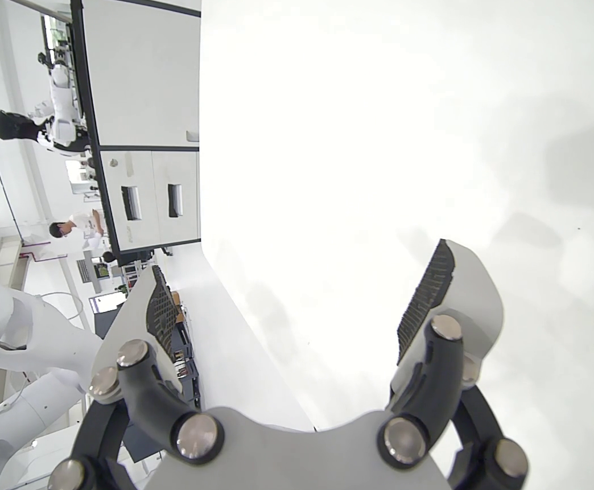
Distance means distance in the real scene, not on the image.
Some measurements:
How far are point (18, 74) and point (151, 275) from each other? Roughly 7142 mm.
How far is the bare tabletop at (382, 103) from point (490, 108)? My estimate is 87 mm.
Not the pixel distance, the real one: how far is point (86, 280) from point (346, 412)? I get 6988 mm.
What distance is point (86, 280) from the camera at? Point (86, 280) sits about 5670 mm away.
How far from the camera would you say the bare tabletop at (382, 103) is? 220 mm or so.
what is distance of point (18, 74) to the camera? Maybe 4474 mm.
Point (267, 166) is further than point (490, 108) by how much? Around 237 mm deeper.
